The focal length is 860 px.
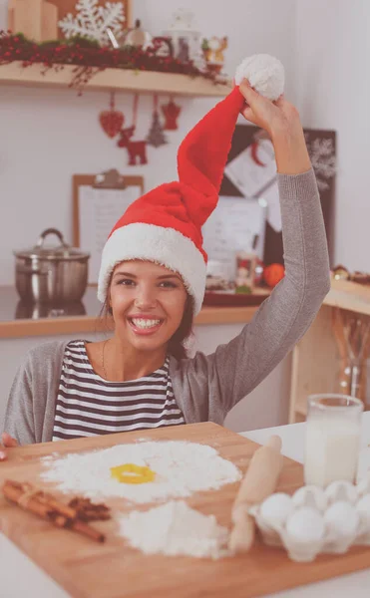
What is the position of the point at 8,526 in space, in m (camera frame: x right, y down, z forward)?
(-0.18, 0.24, 0.89)

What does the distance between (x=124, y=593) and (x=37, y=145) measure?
100 inches

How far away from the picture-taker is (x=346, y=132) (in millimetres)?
3273

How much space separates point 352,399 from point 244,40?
8.51 feet

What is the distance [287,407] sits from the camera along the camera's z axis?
291 cm

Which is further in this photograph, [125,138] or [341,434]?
[125,138]

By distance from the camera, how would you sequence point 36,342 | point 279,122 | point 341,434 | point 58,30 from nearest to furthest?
point 341,434 < point 279,122 < point 36,342 < point 58,30

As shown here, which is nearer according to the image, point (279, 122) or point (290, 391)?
point (279, 122)

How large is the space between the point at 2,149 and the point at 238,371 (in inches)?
72.7

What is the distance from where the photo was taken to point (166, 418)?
1.43 m

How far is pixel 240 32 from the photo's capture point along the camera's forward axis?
3359 millimetres

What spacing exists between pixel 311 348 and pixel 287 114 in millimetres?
1648

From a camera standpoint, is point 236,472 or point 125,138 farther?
point 125,138

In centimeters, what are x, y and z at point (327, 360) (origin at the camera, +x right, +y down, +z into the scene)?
(49, 21, 293)

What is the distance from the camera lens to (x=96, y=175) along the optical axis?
3.18 m

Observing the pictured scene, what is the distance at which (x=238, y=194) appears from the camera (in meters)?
3.33

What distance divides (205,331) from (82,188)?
0.80 m

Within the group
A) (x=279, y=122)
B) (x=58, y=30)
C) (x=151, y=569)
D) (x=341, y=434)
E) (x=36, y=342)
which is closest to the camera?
(x=151, y=569)

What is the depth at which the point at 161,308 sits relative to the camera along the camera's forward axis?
1397mm

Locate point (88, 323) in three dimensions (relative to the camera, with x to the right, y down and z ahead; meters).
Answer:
(-0.29, 0.07, 2.57)

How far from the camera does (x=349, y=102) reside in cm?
325

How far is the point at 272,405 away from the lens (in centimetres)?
288

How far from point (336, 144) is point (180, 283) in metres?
2.05
